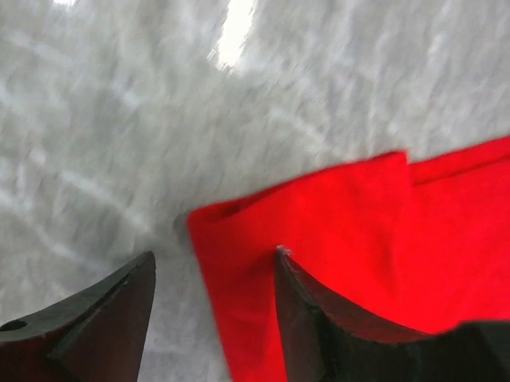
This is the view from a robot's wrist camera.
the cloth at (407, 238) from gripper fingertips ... 96 millimeters
